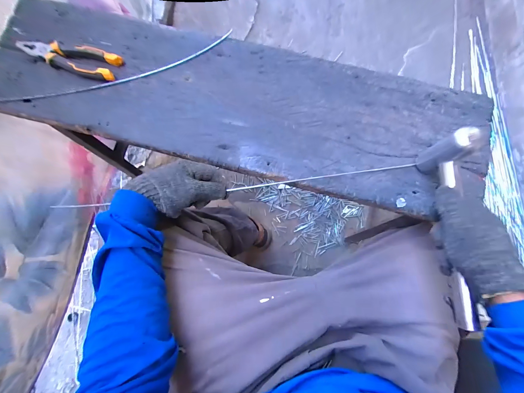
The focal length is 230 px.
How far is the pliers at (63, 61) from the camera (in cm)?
44.2
